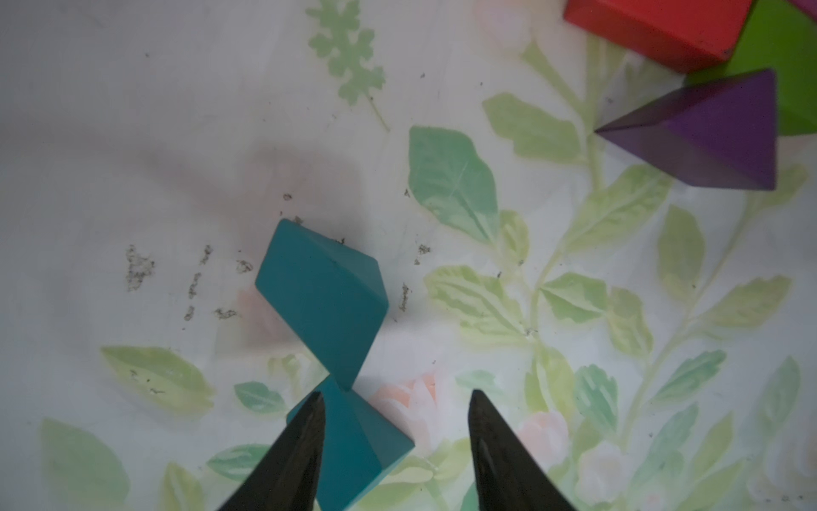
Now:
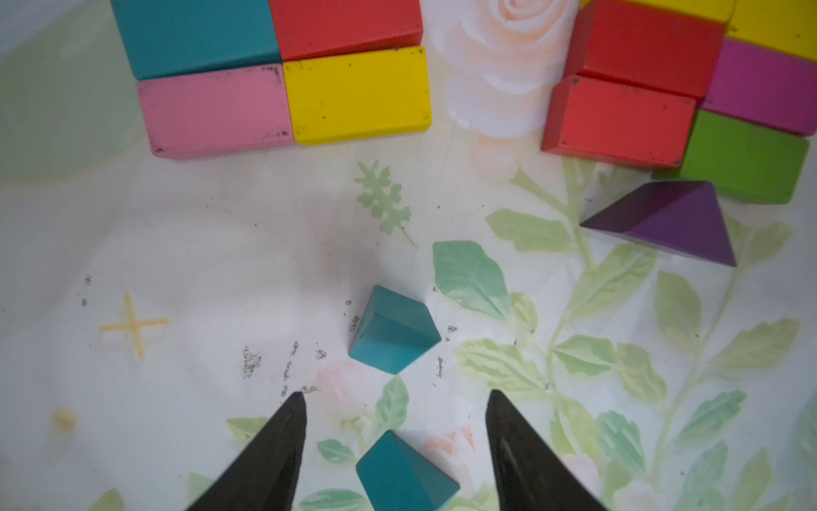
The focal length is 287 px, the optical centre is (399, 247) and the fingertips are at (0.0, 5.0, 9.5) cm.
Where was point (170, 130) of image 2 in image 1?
out of view
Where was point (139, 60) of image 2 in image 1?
out of view
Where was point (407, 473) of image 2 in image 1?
[356, 432]
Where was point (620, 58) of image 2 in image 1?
out of view
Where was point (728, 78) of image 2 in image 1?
out of view
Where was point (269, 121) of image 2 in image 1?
out of view
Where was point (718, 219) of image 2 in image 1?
[772, 119]
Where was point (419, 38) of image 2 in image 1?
out of view
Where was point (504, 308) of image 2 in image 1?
[491, 229]
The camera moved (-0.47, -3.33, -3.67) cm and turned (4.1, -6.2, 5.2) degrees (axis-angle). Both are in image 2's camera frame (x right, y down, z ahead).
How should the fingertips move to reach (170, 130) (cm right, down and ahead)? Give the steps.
Same point in image 1: out of view, so can't triangulate
Depth by eye ≈ 11.9 cm
Right of the camera ≈ -9.5 cm
Down from the camera ≈ -4.5 cm
From the fingertips = (right, down, depth) − fingertips = (-9.5, -4.5, 11.9) − (0.0, 5.0, 9.5) = (-9.5, -9.5, 2.4) cm
Between the fingers? no
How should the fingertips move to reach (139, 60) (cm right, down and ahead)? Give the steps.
Same point in image 1: out of view, so can't triangulate
Depth by eye ≈ 11.5 cm
Right of the camera ≈ -10.5 cm
Down from the camera ≈ -7.1 cm
From the fingertips = (right, down, depth) − fingertips = (-10.5, -7.1, 11.5) − (0.0, 5.0, 9.5) = (-10.5, -12.1, 2.0) cm
Between the fingers? no
